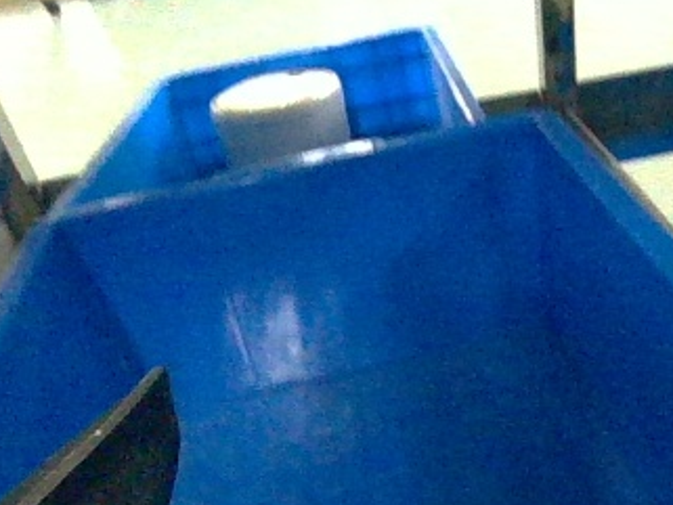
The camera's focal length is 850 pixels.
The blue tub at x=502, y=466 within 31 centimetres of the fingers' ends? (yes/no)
No.
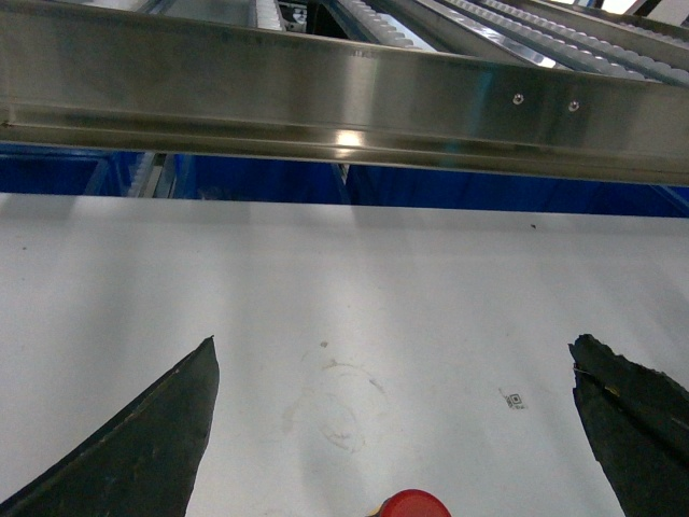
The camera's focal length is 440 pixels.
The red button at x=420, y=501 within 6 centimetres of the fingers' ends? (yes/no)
No.
